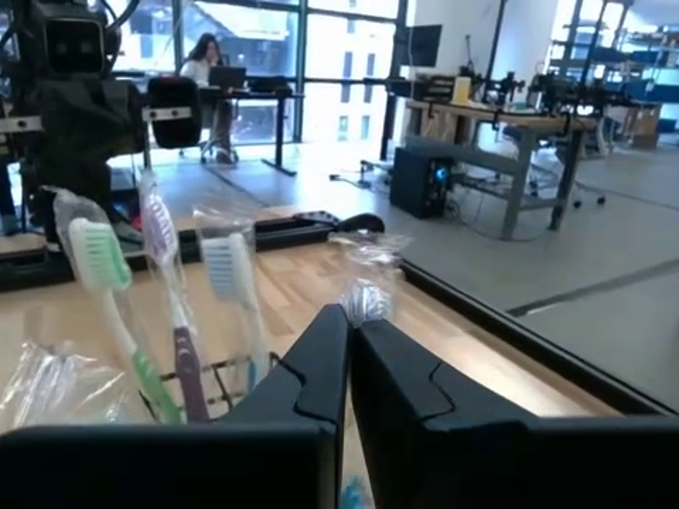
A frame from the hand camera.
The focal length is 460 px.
From the viewpoint of this photo, the spot at pixel x=403, y=362 is 0.08 m away.
In this image, the depth of the spot at pixel x=306, y=195 is roughly 3.62 m.
As the crow flies, the spot at pixel x=403, y=362 to the spot at pixel x=519, y=190 is 3.30 m.
